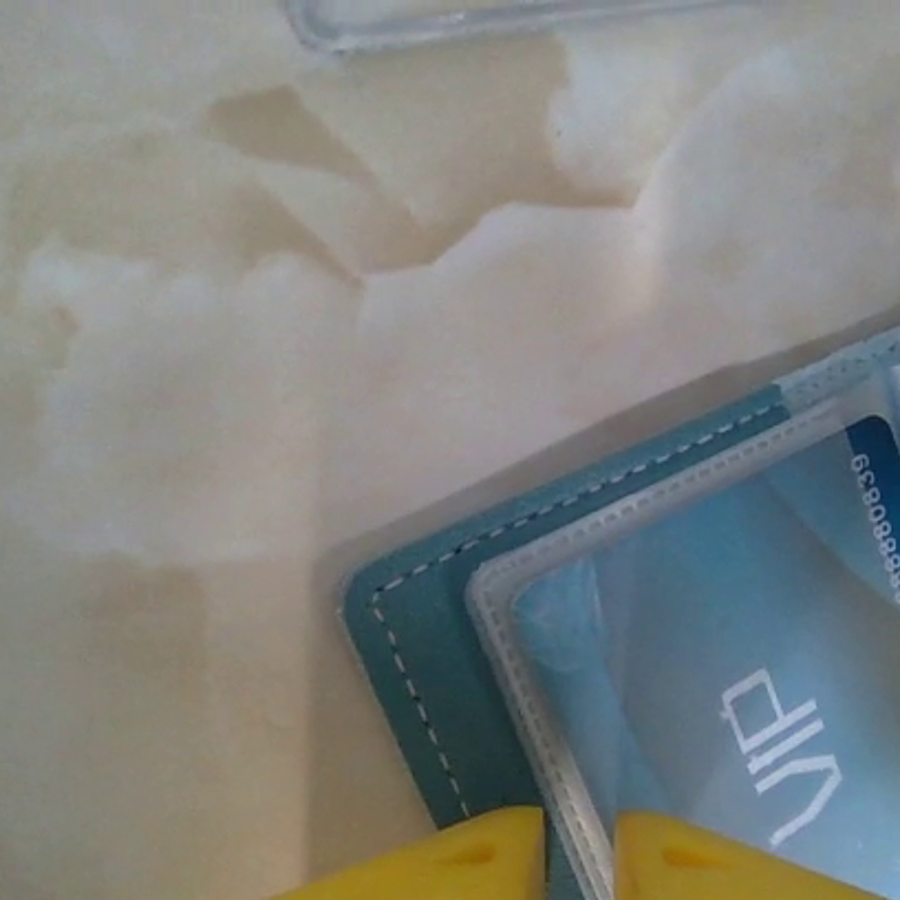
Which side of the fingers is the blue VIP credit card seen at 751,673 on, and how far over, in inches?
For the blue VIP credit card seen at 751,673: 0.8 in right.

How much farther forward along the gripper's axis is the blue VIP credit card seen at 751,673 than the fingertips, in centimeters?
Estimated 1.6 cm.

